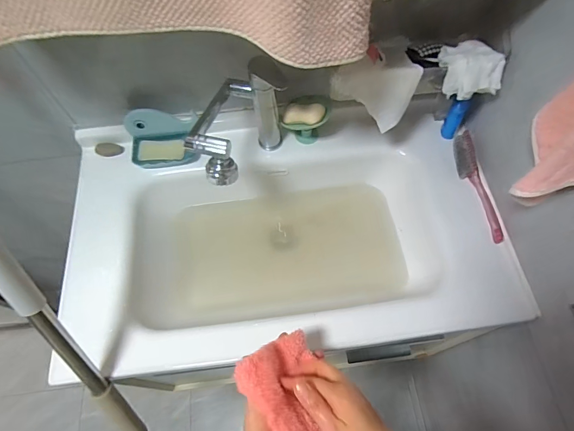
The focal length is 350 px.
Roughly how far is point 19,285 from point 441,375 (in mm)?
1032

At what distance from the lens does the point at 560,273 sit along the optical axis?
1.660 ft

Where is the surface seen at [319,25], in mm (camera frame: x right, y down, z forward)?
(36, -202, 401)

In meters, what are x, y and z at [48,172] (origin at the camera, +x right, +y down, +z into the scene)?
(-0.758, -0.131, 1.179)

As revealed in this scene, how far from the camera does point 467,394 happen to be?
0.793 m

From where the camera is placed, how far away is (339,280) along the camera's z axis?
765 mm

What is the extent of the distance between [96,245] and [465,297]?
70.5cm

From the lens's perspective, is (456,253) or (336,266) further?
(336,266)

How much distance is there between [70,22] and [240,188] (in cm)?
40.8

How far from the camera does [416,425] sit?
114.9cm

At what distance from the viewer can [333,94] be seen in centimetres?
61.9

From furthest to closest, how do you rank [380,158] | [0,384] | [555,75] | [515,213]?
[0,384] → [380,158] → [515,213] → [555,75]

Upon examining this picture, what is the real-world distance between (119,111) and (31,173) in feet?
1.867

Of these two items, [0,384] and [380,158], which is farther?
[0,384]

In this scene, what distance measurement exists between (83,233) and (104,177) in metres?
0.119

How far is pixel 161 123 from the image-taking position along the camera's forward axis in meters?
0.745

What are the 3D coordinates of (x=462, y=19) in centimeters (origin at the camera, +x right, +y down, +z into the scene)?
(31.1, -34.1, 64.6)

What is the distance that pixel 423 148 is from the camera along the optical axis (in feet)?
2.391

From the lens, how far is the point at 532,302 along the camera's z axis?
56.4cm

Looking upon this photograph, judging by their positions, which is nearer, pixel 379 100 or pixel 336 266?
pixel 379 100

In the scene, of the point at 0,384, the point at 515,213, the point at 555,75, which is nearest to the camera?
the point at 555,75

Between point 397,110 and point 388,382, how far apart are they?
1.009 m

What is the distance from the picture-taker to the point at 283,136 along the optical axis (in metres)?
0.765
